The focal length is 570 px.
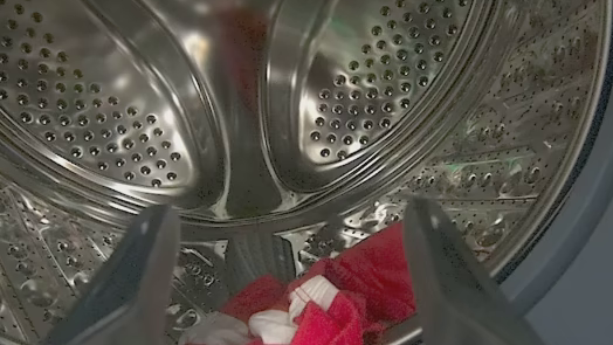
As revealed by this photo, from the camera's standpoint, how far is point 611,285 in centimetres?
20.8

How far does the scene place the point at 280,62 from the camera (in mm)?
497

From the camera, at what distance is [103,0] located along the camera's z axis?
440 millimetres

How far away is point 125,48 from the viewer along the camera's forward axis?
456 millimetres

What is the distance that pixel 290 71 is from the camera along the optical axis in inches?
19.85

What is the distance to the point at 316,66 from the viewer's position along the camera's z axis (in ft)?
1.669

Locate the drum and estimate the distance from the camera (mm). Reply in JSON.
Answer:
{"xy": [228, 92], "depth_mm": 497}

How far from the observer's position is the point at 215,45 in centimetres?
48.0
